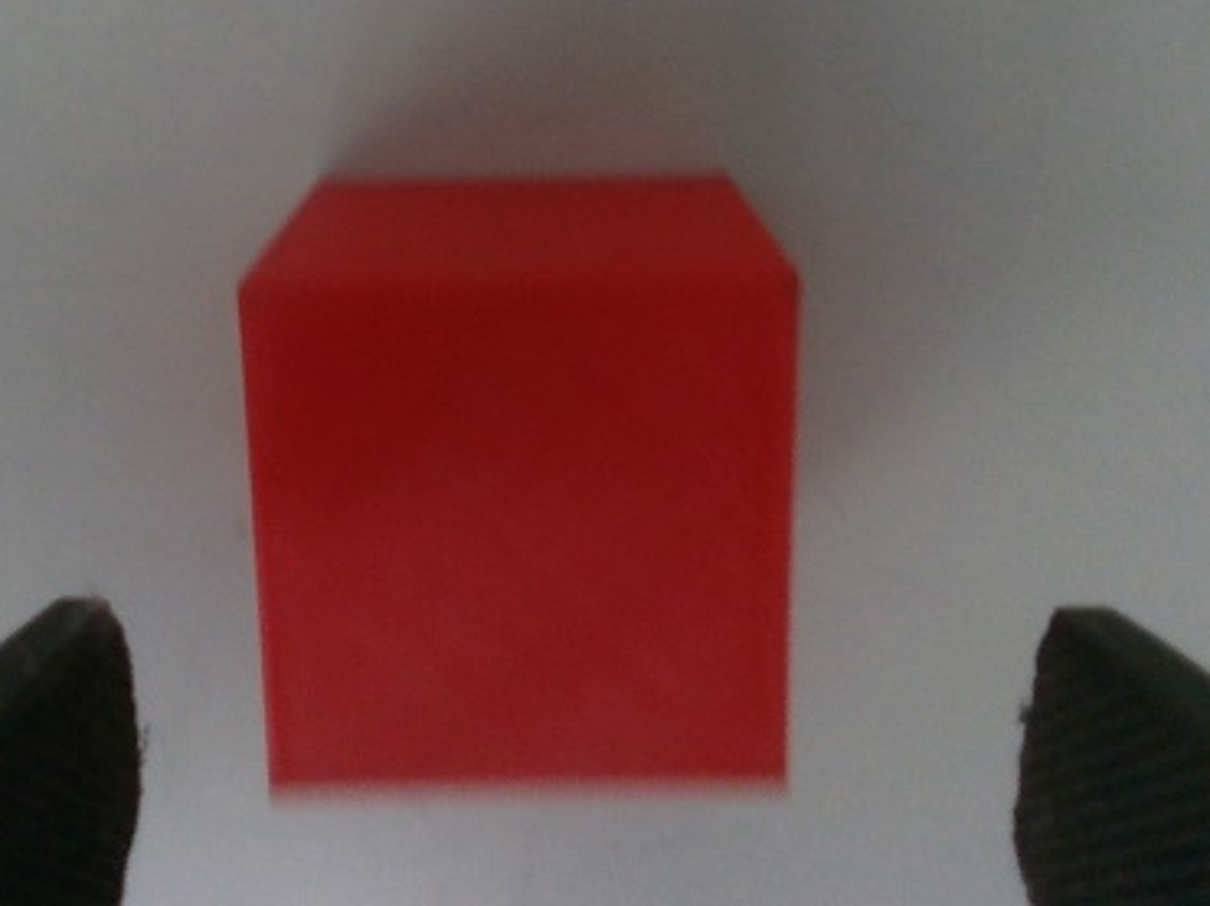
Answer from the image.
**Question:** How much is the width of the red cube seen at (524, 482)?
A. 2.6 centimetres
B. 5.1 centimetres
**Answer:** B.

